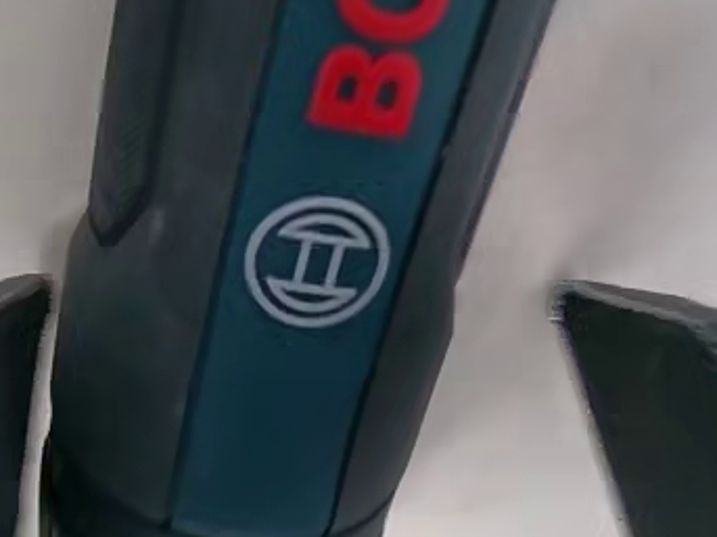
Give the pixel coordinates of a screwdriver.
(316,130)
